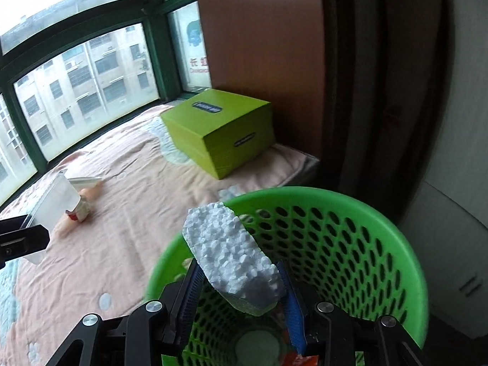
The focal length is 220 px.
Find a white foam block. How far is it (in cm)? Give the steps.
Position in the image: (228, 255)
Edge pixels: (206, 276), (254, 240)
Span in the image = sqrt((254 - 206)^2 + (276 - 240)^2) = 60 px
Physical span: about 2.7 cm
Distance = focal length * physical span / span in the image = 220 * 2.7 / 60 = 9.9 cm
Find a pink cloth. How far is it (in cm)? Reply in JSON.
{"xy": [98, 264], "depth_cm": 27.2}
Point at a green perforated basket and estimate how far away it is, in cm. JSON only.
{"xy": [337, 243], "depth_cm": 27.1}
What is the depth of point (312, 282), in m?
0.344
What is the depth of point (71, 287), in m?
0.245
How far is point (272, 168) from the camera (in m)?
0.361
